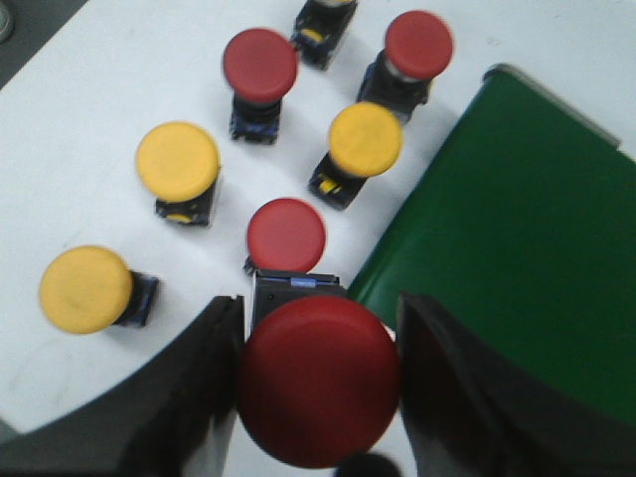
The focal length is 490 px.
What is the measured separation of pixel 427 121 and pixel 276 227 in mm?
158

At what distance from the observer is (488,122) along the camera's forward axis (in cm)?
26.3

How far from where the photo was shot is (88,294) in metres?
0.213

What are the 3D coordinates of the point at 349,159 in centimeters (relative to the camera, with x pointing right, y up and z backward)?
(1.5, 2.8, -24.2)

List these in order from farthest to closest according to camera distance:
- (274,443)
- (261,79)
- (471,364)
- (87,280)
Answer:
(261,79) > (87,280) > (274,443) > (471,364)

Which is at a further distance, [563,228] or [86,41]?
[86,41]

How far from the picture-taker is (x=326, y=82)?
12.99 inches

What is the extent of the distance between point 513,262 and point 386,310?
72 millimetres

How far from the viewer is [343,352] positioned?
107 mm

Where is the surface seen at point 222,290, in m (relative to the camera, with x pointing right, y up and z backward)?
(-0.058, -0.045, -0.293)

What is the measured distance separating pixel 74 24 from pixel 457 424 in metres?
0.333

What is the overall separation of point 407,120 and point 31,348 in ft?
0.848

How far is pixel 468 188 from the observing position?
254 mm

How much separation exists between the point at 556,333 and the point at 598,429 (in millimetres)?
198

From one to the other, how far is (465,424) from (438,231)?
0.173 meters

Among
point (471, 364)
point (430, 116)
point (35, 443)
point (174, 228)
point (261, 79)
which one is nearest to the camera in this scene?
point (35, 443)

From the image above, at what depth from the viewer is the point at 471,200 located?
0.253 m

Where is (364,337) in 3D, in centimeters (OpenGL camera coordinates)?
(1.0, -2.7, -10.8)

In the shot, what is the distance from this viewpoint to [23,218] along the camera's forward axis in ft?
0.939

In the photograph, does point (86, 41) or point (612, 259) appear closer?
point (612, 259)

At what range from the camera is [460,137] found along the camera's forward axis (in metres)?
0.262

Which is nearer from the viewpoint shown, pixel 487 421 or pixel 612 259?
pixel 487 421

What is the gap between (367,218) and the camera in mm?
316
